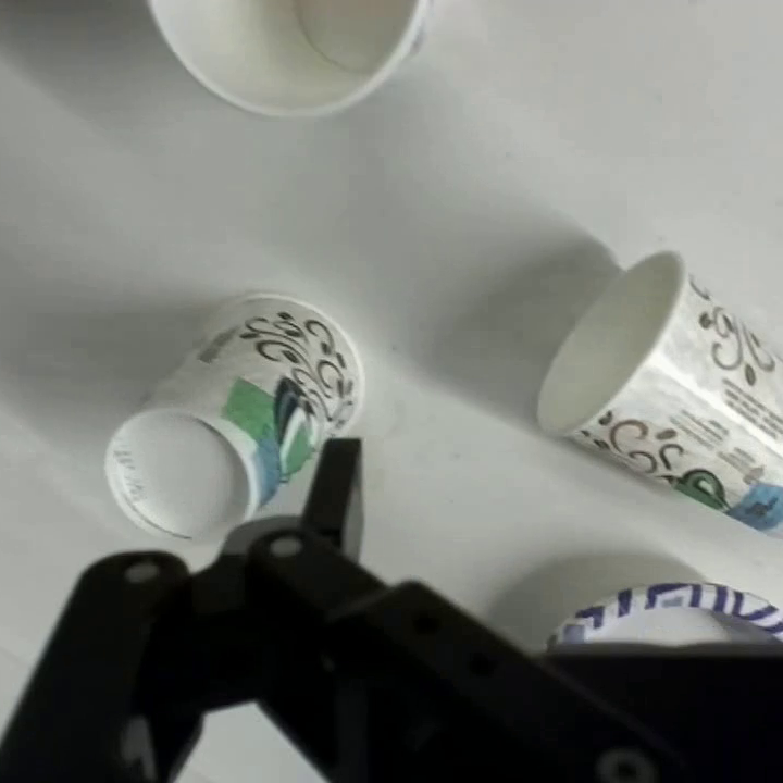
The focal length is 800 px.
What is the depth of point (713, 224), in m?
0.344
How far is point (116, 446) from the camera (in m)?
0.303
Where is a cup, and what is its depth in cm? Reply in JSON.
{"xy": [232, 422], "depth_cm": 29.5}
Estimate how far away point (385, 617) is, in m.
0.091
